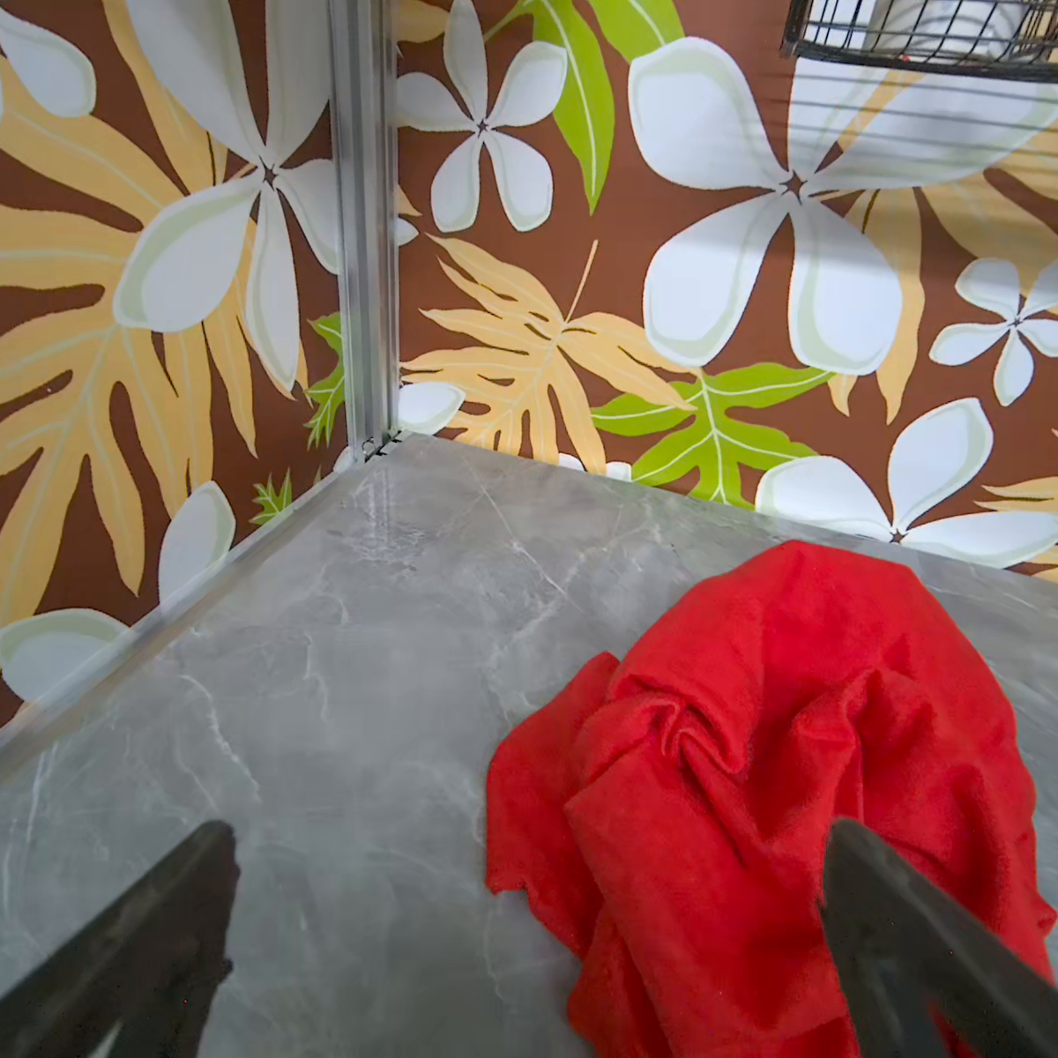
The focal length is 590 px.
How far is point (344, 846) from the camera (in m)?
0.232
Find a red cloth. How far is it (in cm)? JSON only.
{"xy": [634, 868], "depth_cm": 17.2}
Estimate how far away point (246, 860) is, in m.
0.224
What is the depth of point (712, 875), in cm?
17.2
